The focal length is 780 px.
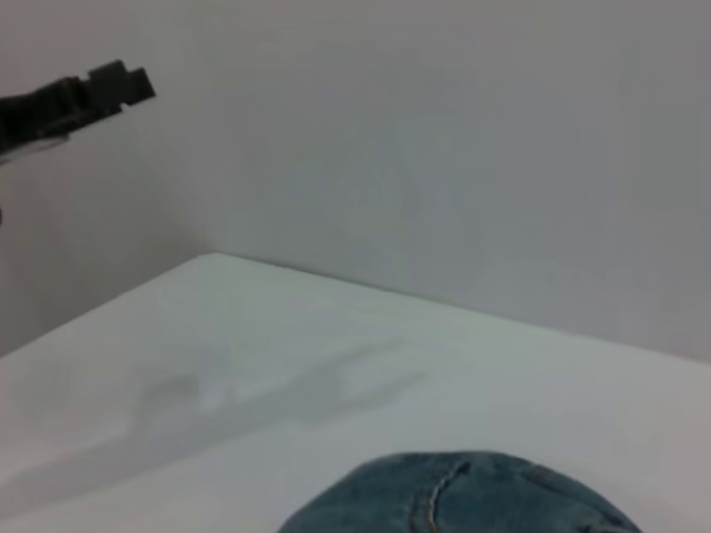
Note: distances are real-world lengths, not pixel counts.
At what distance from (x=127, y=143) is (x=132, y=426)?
1.370ft

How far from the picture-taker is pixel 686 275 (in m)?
0.456

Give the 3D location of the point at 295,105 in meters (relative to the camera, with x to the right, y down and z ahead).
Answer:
(-0.049, -0.132, 0.647)

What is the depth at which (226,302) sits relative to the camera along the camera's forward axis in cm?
77.5

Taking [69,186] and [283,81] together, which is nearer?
[283,81]

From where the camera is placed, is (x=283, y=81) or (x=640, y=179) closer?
(x=640, y=179)

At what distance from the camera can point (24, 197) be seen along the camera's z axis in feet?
4.232

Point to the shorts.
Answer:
(472,529)

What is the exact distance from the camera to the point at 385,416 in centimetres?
51.8

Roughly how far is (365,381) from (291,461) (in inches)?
3.48

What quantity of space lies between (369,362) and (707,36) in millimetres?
322

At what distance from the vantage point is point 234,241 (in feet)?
2.803

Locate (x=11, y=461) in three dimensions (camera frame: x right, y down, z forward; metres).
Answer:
(-0.263, 0.149, 0.613)

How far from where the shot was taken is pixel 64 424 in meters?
0.641

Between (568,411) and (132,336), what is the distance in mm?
452

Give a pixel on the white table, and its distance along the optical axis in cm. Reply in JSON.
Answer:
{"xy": [213, 375], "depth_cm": 64.3}

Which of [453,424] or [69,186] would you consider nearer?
[453,424]

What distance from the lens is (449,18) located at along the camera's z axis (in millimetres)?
485

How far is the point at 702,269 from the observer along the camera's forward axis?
447 mm
